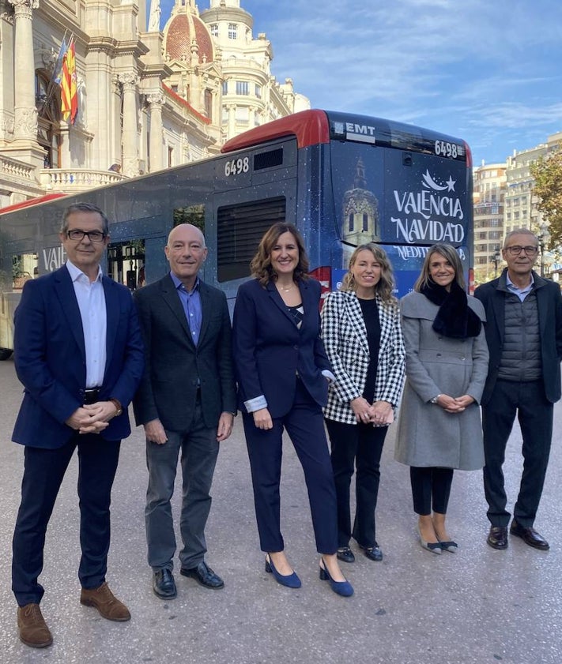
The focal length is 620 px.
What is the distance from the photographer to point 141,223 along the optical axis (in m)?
9.79

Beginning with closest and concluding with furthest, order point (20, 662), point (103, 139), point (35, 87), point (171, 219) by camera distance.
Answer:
point (20, 662), point (171, 219), point (35, 87), point (103, 139)

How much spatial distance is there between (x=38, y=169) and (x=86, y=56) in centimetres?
1117

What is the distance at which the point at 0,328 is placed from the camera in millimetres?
13492

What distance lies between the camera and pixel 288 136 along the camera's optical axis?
23.9 feet

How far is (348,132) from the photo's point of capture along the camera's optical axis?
23.5ft

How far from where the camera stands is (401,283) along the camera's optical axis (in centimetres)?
769

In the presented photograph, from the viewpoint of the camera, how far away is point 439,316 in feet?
12.3

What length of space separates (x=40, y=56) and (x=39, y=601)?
104ft

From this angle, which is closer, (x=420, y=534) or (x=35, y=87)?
(x=420, y=534)

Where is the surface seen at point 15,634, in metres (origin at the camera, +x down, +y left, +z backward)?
(1.38, 1.21, -2.83)

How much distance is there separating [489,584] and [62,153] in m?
32.4

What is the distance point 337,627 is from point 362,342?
4.90ft

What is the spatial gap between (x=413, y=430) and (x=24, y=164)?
2525 cm

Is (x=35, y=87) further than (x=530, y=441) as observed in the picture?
Yes

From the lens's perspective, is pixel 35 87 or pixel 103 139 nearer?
pixel 35 87

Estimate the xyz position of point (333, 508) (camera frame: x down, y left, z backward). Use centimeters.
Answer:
(96, -28, -336)

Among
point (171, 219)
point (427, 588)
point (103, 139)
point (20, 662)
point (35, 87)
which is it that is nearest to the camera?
point (20, 662)

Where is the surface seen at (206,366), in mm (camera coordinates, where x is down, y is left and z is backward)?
(185, 395, -3291)

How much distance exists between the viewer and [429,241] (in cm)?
793

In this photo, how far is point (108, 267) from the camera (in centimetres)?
1073

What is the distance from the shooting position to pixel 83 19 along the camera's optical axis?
1316 inches

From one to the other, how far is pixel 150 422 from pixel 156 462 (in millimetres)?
238
